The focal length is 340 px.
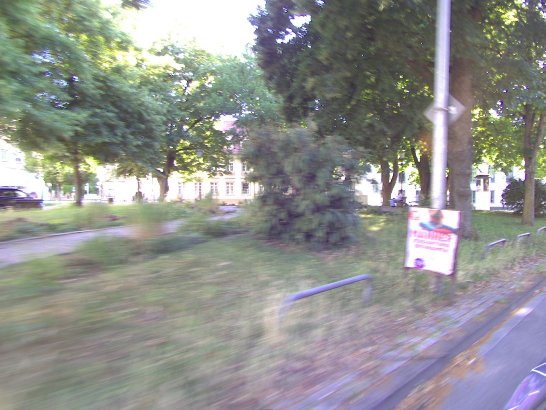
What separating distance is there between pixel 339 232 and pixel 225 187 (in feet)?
145

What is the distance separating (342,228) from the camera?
706 cm

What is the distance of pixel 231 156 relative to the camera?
7.01 meters

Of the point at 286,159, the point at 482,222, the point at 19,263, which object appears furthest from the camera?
the point at 482,222

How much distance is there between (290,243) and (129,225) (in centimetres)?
303

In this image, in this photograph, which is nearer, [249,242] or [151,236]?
[151,236]

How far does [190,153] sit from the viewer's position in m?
33.2

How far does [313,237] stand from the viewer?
282 inches

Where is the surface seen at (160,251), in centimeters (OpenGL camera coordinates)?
(-176, -70, -531)

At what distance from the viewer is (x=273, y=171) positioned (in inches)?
278

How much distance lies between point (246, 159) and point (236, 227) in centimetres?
233

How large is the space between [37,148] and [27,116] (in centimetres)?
141

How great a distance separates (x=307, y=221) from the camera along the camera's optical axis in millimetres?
6805

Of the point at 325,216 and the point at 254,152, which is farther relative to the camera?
the point at 254,152

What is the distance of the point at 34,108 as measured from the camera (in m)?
12.6

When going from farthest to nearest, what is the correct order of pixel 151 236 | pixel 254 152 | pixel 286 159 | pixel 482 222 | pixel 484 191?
pixel 484 191, pixel 482 222, pixel 254 152, pixel 286 159, pixel 151 236

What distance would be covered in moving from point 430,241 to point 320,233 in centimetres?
242

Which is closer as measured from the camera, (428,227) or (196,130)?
(428,227)

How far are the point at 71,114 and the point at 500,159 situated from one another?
122 ft

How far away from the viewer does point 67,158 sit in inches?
697

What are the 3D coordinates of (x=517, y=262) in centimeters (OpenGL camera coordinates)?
(532, -121, -742)

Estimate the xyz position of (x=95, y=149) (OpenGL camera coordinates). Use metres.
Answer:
(-9.25, 2.77, -17.58)

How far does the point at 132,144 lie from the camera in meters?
19.3
